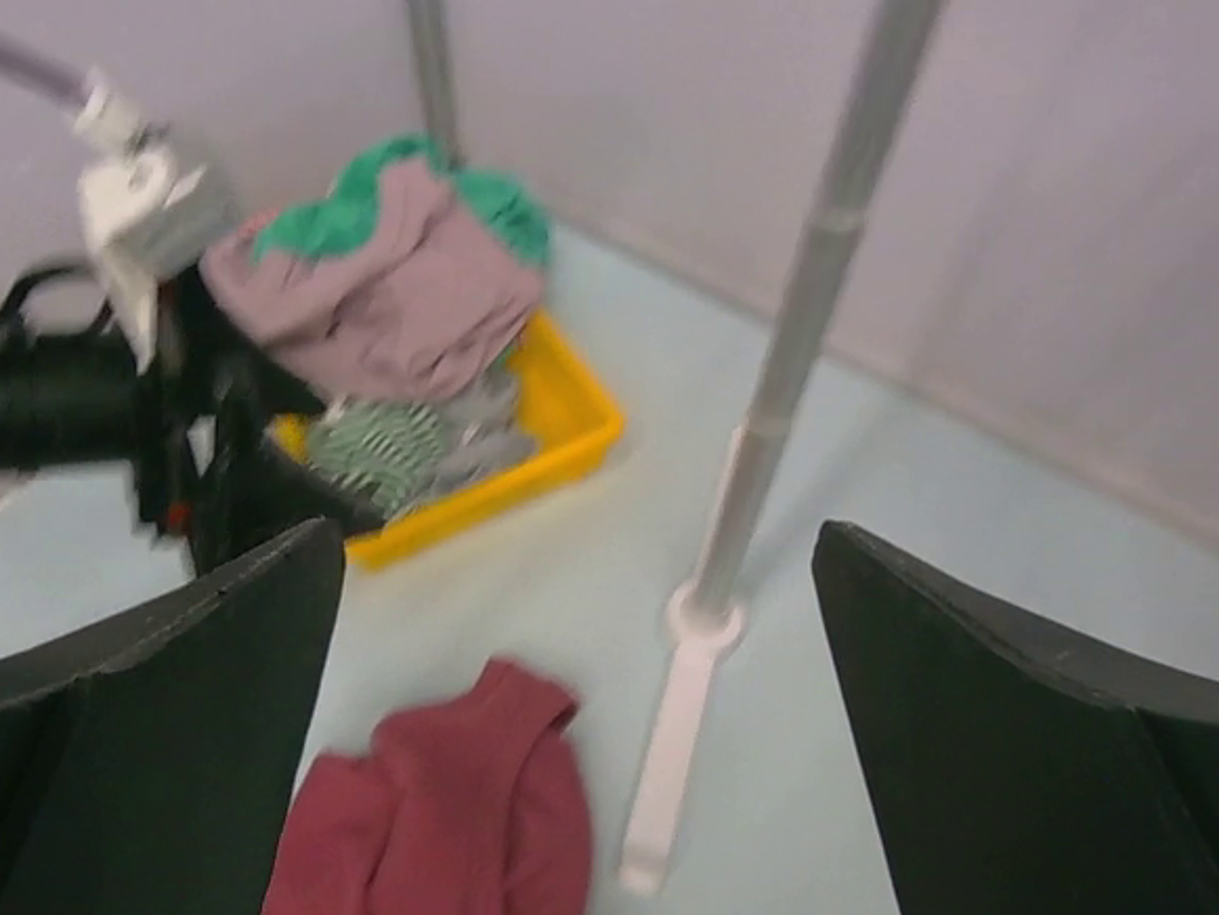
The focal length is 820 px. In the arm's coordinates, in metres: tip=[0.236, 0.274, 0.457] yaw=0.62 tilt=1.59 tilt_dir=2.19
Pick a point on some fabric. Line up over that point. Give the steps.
Fabric: pixel (454, 830)
Where the gripper would land: below the image
Offset right in the image: about -0.082 m
Offset up in the image: about 0.041 m
Image right, in the arm's axes = (cos(yaw), sin(yaw)) = (cos(0.62), sin(0.62)) = (0.814, 0.581)
Image up, in the arm's axes = (-sin(yaw), cos(yaw)) = (-0.581, 0.814)
Move = offset right * image right + offset up * image up = -0.082 * (0.814, 0.581) + 0.041 * (-0.581, 0.814) = (-0.091, -0.014) m
New position = tip + move = (0.236, 0.274) + (-0.091, -0.014) = (0.145, 0.260) m
Distance to move = sqrt((-0.091)^2 + (-0.014)^2) = 0.092 m
Lined up to begin with (within 0.02 m)? 0.092 >= 0.02, so no
